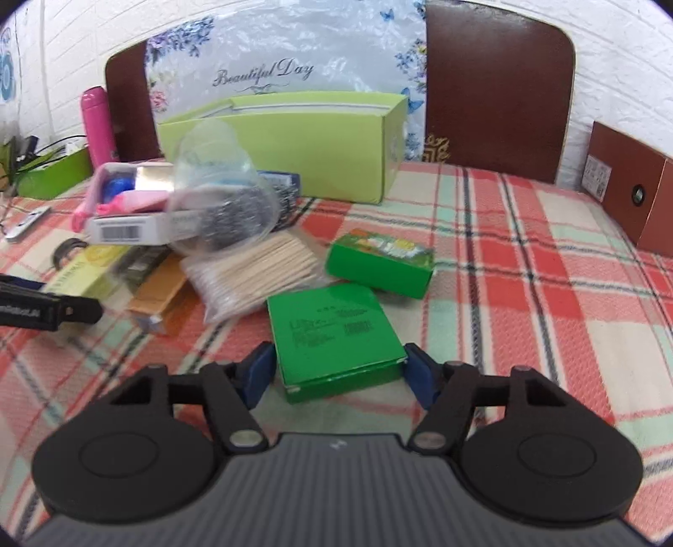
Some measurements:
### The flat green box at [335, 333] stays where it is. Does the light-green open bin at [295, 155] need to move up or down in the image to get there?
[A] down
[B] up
[A]

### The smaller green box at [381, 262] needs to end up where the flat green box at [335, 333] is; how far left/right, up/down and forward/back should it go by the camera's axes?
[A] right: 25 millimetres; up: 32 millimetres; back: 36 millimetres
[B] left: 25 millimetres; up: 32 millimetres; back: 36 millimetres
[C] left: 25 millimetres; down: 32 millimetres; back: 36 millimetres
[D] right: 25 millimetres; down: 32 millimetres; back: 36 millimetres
[C]

